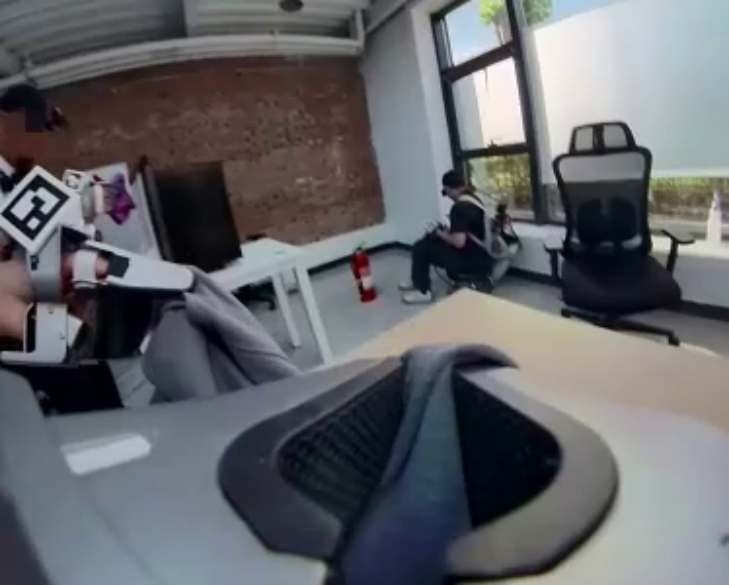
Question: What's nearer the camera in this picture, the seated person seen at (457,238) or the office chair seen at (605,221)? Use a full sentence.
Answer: Comparing the seated person seen at (457,238) and the office chair seen at (605,221), the smaller distance from the camera belongs to the office chair.

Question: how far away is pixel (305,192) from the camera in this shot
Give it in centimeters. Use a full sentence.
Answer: From the viewpoint of this photo, pixel (305,192) is 312.6 centimeters away.

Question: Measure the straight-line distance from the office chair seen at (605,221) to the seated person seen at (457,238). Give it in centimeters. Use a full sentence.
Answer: The estimated distance from the seated person seen at (457,238) to the office chair seen at (605,221) is 93.0 centimeters.

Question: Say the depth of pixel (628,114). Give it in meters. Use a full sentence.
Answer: The camera is separated from pixel (628,114) by 1.108 meters.

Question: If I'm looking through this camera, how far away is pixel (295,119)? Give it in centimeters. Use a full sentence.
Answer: The range from the camera to pixel (295,119) is 281.8 centimeters.

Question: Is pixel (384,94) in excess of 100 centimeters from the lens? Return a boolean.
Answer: True

